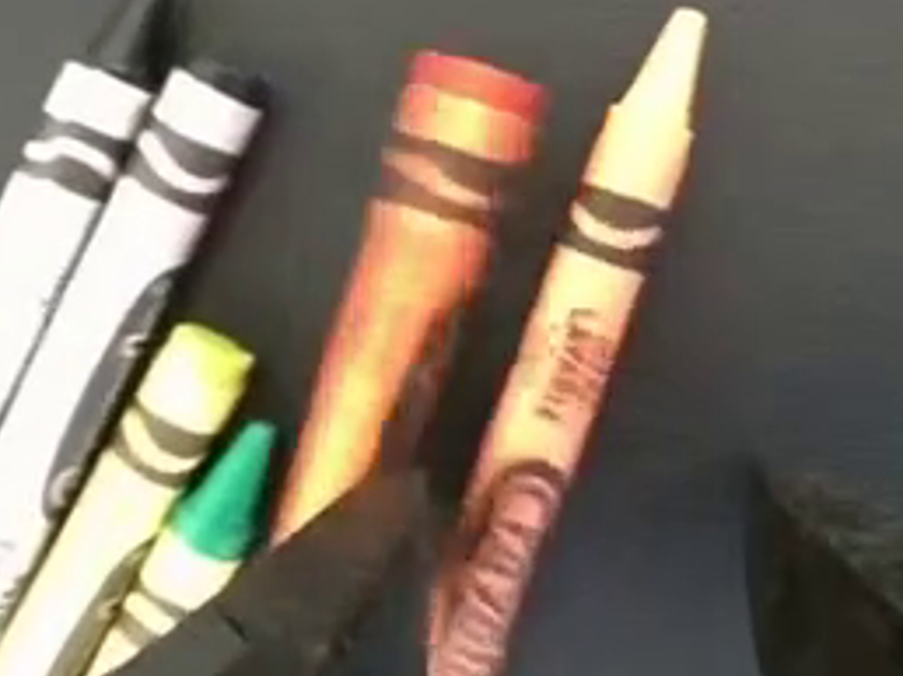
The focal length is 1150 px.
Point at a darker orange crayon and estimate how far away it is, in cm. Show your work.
Position in the image: (414, 288)
Edge pixels: (344, 290), (458, 325)
Apparent size = sqrt((458 - 344)^2 + (325 - 290)^2) = 119 px
Physical size ≈ 1.1 cm
Distance = focal length * physical size / apparent size = 1150 * 1.1 / 119 = 10.6 cm
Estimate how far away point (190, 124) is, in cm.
10.5
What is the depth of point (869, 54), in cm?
10.8
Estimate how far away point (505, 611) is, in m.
0.11
